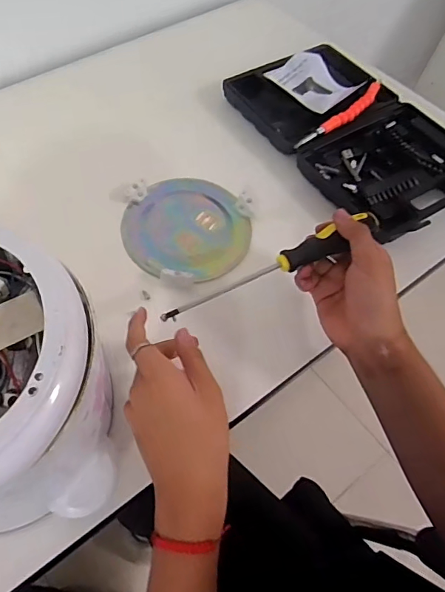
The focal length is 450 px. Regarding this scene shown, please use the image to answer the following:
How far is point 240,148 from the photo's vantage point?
661 millimetres

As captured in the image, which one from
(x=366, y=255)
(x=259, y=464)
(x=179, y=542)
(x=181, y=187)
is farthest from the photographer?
(x=259, y=464)

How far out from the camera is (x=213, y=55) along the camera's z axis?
27.53 inches

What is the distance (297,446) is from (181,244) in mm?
535

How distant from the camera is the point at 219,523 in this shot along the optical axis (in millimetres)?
362

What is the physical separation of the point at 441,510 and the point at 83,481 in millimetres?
312

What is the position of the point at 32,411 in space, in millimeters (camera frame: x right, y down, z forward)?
(-116, 69, 270)

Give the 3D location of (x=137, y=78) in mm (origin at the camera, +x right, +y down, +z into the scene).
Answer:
(-147, -378, 736)

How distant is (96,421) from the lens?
374 millimetres

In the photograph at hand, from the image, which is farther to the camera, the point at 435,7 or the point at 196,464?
the point at 435,7

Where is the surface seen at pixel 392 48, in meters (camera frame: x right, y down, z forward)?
(0.516, -0.767, 1.395)

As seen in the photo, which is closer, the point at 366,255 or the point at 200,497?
the point at 200,497

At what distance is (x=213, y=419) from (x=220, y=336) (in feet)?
0.40

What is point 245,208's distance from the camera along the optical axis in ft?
1.88

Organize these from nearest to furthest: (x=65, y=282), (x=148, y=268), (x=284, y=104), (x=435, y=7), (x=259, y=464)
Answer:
(x=65, y=282) → (x=148, y=268) → (x=284, y=104) → (x=259, y=464) → (x=435, y=7)

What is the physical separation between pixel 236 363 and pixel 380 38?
1306mm

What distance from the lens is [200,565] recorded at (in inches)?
13.76

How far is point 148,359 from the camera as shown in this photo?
38.1 cm

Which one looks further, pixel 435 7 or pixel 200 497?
pixel 435 7

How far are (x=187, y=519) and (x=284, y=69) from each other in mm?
597

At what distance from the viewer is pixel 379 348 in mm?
429

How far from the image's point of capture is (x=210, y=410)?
0.38 metres

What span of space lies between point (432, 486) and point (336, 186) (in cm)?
34.4
